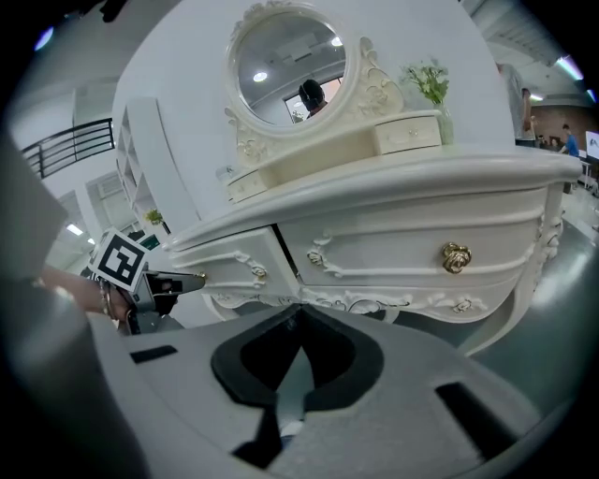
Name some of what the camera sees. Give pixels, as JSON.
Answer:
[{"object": "potted plant", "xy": [427, 83]}]

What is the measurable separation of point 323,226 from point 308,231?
0.070ft

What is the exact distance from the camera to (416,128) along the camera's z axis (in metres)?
0.235

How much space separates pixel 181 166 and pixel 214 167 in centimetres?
39.3

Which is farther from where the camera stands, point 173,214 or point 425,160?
point 173,214

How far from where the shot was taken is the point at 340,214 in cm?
14.1

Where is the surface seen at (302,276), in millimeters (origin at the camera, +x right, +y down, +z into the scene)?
(1, 66, 221)

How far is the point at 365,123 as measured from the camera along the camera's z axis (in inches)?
11.08

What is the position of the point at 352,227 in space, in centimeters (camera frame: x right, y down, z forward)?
(5.4, -0.8, 14.5)

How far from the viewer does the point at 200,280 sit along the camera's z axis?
0.230 meters

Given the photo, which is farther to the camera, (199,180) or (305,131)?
(199,180)

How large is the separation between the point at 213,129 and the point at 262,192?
47.5 centimetres

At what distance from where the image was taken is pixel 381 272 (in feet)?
0.523

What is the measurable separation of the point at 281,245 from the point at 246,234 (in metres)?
0.053

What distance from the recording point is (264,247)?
0.190 meters

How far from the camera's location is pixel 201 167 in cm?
68.3

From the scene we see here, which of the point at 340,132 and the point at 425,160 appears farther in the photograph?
the point at 340,132

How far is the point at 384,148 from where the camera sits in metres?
0.299
